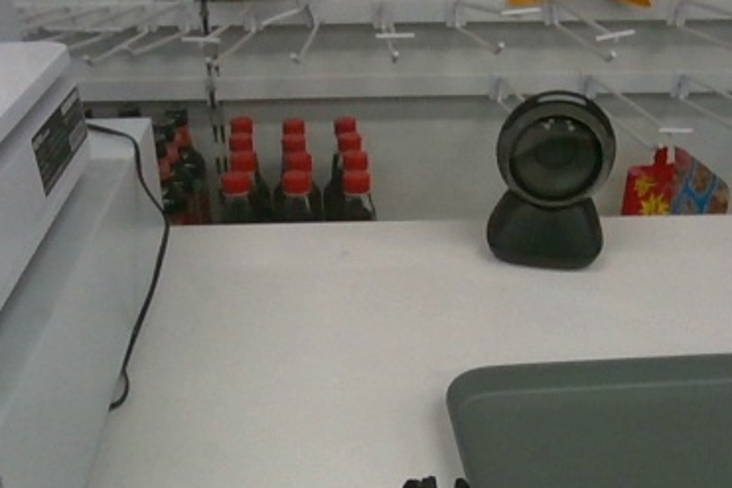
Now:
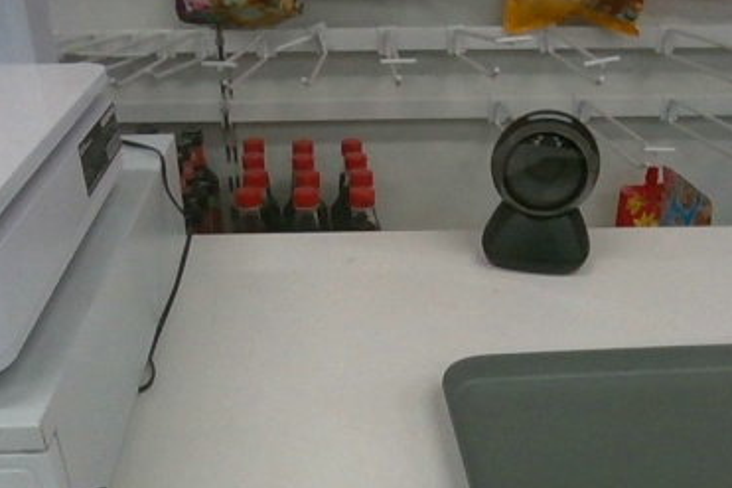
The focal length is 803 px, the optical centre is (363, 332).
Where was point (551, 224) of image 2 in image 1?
[562, 215]
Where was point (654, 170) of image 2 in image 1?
[664, 150]
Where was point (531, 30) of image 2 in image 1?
[536, 1]
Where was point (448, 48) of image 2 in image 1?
[448, 20]
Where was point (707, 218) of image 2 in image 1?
[723, 203]
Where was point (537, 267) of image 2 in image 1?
[547, 262]
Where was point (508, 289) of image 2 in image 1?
[515, 287]
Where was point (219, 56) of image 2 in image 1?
[204, 29]
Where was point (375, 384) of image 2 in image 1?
[372, 397]
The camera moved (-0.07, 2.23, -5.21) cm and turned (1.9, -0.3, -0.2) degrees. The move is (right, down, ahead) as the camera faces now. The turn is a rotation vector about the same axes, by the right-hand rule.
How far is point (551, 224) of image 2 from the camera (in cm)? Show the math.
In image 1: (562, 215)
Lens distortion: small
Without the rotation = (562, 215) rotated by (-1.9, 0.3, 0.2) degrees = (566, 243)
Shift in y = 243 − 224 = 19 px
Pixels from centre = 243 − 332 = -89 px
Depth = (focal length × move down − pixels from centre × move ahead) / shift = (803 × 2.23 − (-89) × (-5.21)) / 19 = (1790.69 − 463.69) / 19 = 1327 / 19 = 69.8 cm
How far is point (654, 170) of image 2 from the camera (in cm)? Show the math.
In image 1: (664, 150)
Lens distortion: small
Without the rotation = (664, 150) rotated by (-1.9, 0.3, 0.2) degrees = (667, 179)
Shift in x = 667 − 654 = 13 px
Pixels from centre = 667 − 363 = 304 px
Depth = (focal length × move right − pixels from centre × move ahead) / shift = (803 × (-0.07) − 304 × (-5.21)) / 13 = (-56.21 − (-1583.84)) / 13 = 1527.63 / 13 = 117.5 cm
